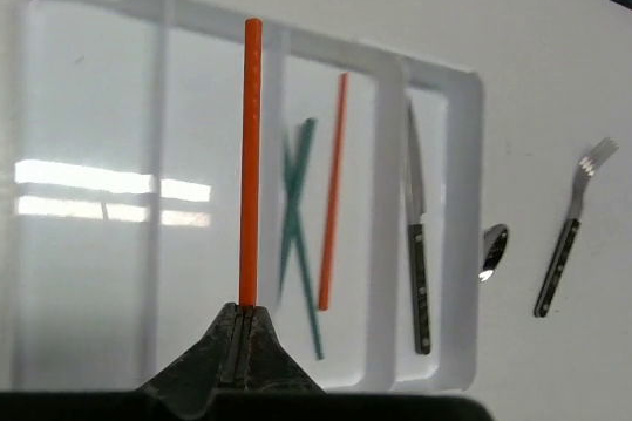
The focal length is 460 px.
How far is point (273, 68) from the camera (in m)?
0.34
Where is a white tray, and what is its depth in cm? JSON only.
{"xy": [133, 77], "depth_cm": 29.7}
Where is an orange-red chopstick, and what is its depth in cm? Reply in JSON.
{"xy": [331, 232], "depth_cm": 36.1}
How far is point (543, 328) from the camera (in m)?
0.49
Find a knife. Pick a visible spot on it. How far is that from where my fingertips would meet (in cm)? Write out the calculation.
Where the fingertips would meet: at (246, 315), depth: about 14.9 cm
Knife: at (414, 177), depth: about 39.9 cm
Forward = object depth - fingertip depth = 39.9 - 14.9 = 25.0 cm
Right of the fingertips: about 13.7 cm
Down from the fingertips: about -9.1 cm
Straight-line distance = sqrt(forward^2 + right^2 + down^2) = sqrt(25.0^2 + 13.7^2 + (-9.1)^2) = 29.9 cm
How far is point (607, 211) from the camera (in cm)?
53.2
